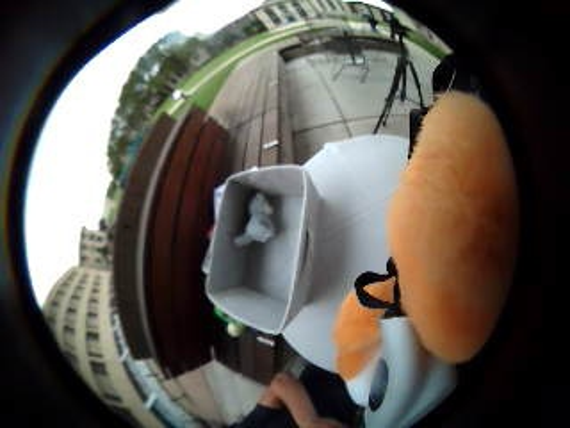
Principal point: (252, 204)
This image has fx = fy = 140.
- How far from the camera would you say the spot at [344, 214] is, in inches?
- about 12.9 inches
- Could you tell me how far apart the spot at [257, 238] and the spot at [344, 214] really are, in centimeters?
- about 25.8 centimeters
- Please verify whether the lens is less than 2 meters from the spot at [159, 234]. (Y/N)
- Y
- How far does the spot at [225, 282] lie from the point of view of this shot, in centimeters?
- about 40.2 centimeters
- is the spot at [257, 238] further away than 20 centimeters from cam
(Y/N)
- Y
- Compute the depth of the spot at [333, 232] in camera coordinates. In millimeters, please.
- about 332 millimeters
